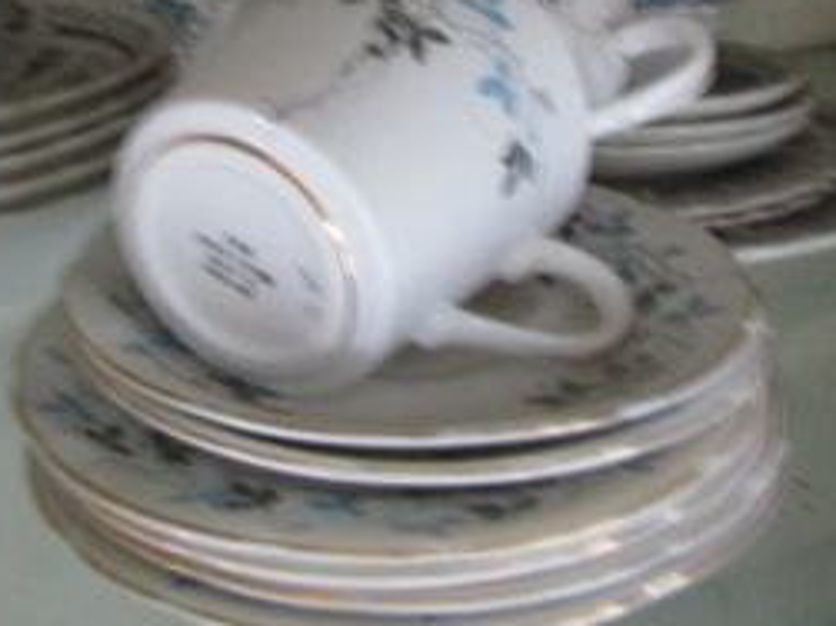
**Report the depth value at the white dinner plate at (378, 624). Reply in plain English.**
About 0.405 meters from the camera.

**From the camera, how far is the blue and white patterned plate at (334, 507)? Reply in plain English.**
Close to 0.417 meters.

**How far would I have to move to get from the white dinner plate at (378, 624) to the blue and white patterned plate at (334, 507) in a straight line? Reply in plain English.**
I'd say 0.027 meters.

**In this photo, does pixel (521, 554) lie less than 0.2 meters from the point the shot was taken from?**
no

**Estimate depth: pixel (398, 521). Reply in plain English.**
About 0.411 meters from the camera.

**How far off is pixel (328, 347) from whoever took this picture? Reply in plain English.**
It's about 0.457 meters away.

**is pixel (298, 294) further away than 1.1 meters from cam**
no

